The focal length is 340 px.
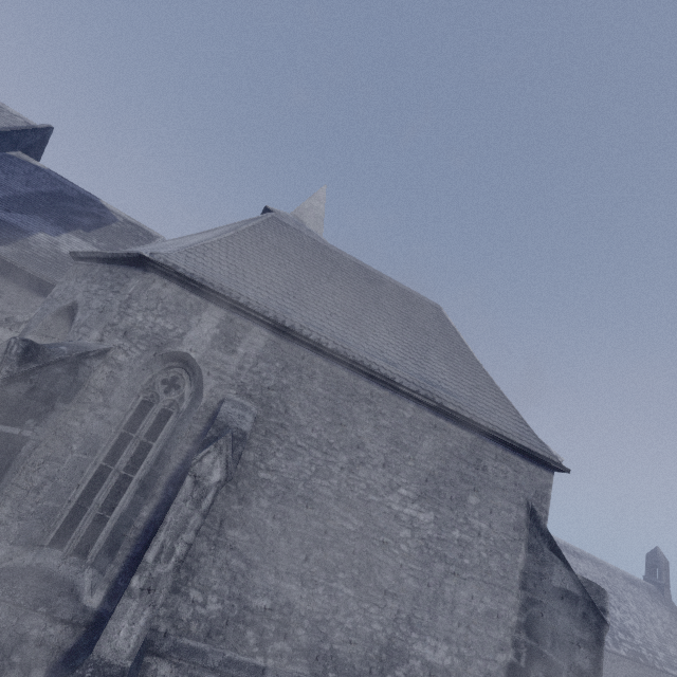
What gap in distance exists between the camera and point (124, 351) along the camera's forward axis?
6.06 metres

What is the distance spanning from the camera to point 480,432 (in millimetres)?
7543

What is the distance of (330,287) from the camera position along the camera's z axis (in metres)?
9.45

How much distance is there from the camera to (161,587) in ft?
14.3

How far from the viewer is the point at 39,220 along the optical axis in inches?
439

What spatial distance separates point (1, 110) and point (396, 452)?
19.3 m

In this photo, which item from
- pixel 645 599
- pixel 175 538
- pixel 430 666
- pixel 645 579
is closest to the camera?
pixel 175 538

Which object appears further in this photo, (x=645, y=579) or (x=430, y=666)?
(x=645, y=579)

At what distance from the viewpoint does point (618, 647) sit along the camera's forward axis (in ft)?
78.0

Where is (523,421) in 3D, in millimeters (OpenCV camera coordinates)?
(4763, 2143, 8734)

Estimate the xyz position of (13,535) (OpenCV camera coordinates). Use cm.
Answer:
(-477, 289, 496)

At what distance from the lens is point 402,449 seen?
7.03m

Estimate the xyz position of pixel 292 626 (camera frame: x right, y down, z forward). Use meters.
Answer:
(-0.76, 4.79, 5.62)

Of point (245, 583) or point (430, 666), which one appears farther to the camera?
point (430, 666)

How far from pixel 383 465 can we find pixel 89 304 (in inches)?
258

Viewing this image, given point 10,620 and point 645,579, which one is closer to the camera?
point 10,620

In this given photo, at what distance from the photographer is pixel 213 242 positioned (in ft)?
27.1

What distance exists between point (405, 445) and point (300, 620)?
3.50 m

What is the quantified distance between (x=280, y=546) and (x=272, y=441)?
1.76m

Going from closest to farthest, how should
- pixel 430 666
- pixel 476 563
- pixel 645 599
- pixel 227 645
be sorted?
pixel 227 645 < pixel 430 666 < pixel 476 563 < pixel 645 599

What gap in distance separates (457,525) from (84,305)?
8.61 meters

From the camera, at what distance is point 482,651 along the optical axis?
20.9 ft

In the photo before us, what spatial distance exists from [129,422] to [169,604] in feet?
9.70
